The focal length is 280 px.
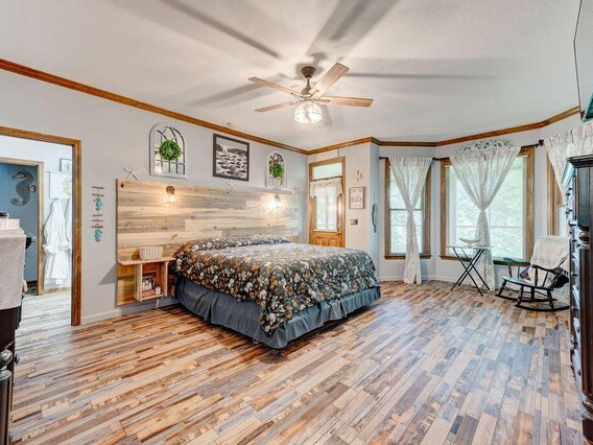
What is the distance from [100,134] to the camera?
3.27 meters

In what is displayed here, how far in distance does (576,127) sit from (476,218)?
1767 mm

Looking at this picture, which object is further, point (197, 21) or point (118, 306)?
point (118, 306)

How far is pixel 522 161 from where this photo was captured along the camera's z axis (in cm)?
447

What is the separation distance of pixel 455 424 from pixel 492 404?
0.38m

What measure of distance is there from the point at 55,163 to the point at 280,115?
381cm

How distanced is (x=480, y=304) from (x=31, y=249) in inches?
273

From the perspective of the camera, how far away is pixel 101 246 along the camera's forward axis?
3281 millimetres

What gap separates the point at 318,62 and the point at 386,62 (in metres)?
0.63

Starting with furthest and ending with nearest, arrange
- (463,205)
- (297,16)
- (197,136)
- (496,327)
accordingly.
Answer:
(463,205), (197,136), (496,327), (297,16)

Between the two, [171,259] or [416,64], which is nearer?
[416,64]

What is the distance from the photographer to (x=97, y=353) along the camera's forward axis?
247cm

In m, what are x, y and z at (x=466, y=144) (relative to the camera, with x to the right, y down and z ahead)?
(3.01, -1.38, 4.97)

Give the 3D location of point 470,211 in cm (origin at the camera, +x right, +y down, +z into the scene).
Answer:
(308, -19, 496)

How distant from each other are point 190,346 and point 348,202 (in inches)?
146

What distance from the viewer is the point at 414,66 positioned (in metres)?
2.68

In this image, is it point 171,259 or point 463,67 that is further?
point 171,259

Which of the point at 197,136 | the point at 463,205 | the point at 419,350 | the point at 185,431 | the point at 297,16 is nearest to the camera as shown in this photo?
the point at 185,431

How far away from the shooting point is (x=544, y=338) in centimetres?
278

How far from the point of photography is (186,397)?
1901mm

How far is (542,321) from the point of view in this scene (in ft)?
10.7

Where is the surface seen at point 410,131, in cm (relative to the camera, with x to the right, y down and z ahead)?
(191, -152, 468)

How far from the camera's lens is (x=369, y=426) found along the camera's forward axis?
165 centimetres
